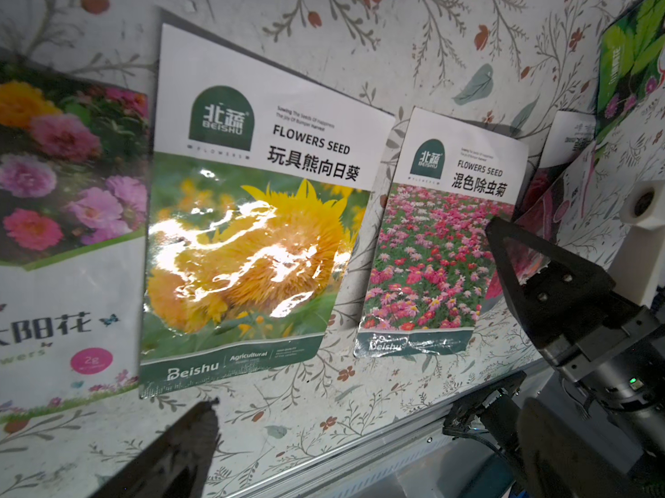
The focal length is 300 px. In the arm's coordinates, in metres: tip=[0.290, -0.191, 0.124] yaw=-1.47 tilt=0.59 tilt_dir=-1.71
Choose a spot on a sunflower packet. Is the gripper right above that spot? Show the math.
Sunflower packet: at (270, 148)
Spot straight below the gripper: (258, 246)
Offset right in the picture ≈ 0.015 m
Offset up in the picture ≈ 0.049 m
Picture right, in the arm's axes = (cos(yaw), sin(yaw)) = (cos(-1.47), sin(-1.47)) = (0.101, -0.995)
Picture up, in the arm's axes = (-sin(yaw), cos(yaw)) = (0.995, 0.101)
Move = offset right × picture right + offset up × picture up = 0.015 × (0.101, -0.995) + 0.049 × (0.995, 0.101) = (0.050, -0.010) m
New position = tip + move = (0.290, -0.191) + (0.050, -0.010) = (0.340, -0.201) m
Length of the move = √(0.050² + (-0.010)²) = 0.051 m
Lined up (within 0.02 m)? 0.051 ≥ 0.02, so no
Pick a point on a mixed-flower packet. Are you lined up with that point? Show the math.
Mixed-flower packet: at (459, 172)
Spot straight below the gripper: (258, 246)
Offset right in the picture ≈ 0.148 m
Offset up in the picture ≈ 0.010 m
Picture right, in the arm's axes = (cos(yaw), sin(yaw)) = (cos(-1.47), sin(-1.47)) = (0.101, -0.995)
Picture up, in the arm's axes = (-sin(yaw), cos(yaw)) = (0.995, 0.101)
Move = offset right × picture right + offset up × picture up = 0.148 × (0.101, -0.995) + 0.010 × (0.995, 0.101) = (0.025, -0.146) m
New position = tip + move = (0.290, -0.191) + (0.025, -0.146) = (0.315, -0.337) m
Length of the move = √(0.025² + (-0.146)²) = 0.148 m
Lined up (within 0.02 m)? 0.148 ≥ 0.02, so no
